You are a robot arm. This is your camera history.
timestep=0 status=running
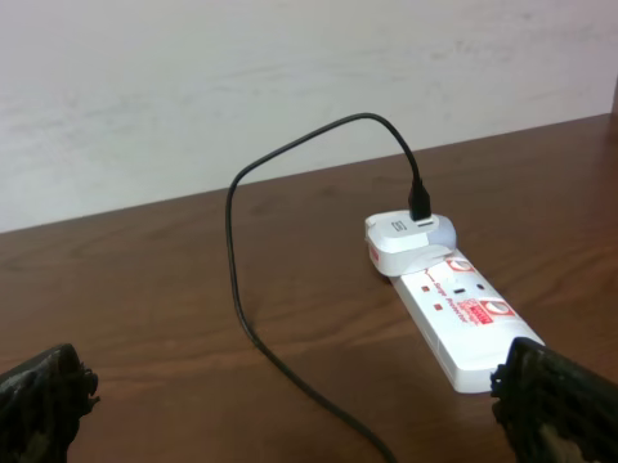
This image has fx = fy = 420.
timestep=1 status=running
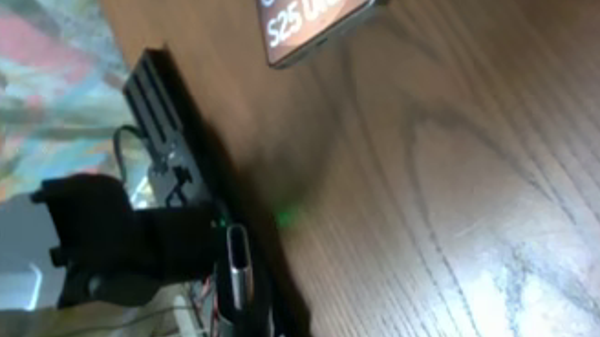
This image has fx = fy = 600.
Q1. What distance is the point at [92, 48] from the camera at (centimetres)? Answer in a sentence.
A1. I'd say 105.6 centimetres.

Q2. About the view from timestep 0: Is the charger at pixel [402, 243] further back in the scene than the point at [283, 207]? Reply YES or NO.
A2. NO.

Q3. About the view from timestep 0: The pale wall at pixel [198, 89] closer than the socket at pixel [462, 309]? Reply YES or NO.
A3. NO.

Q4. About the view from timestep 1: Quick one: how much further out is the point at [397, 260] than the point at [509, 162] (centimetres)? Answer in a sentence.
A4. It's 5.3 centimetres deeper.

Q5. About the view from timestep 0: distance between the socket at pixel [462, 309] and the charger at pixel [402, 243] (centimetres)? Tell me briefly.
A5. 6.7 centimetres or so.

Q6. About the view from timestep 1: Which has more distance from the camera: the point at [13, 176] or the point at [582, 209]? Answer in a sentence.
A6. The point at [13, 176] is farther.

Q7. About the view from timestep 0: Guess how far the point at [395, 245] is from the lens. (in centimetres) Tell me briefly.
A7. Approximately 33.8 centimetres.

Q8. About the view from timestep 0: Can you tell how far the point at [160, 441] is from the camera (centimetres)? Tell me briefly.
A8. Approximately 27.0 centimetres.

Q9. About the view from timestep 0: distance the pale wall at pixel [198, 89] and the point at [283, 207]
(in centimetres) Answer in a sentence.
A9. I'd say 19.0 centimetres.

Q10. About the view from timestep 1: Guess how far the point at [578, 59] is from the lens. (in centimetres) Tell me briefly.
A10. 31.5 centimetres from the camera.

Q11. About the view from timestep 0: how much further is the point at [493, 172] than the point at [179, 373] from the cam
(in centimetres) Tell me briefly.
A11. Approximately 21.4 centimetres.

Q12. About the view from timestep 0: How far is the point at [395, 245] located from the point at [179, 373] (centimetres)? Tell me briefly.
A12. ~19.8 centimetres

